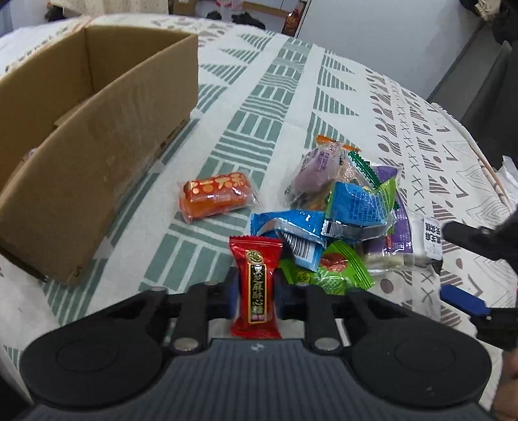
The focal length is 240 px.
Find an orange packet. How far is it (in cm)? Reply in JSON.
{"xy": [215, 196], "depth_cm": 17.3}
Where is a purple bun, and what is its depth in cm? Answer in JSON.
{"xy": [320, 168], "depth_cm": 17.8}
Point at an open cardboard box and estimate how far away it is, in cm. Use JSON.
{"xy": [97, 130], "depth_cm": 10.3}
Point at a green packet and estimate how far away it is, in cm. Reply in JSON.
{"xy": [337, 270], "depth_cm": 15.1}
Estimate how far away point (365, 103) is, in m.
0.335
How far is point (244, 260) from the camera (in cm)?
13.5
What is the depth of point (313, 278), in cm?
14.8
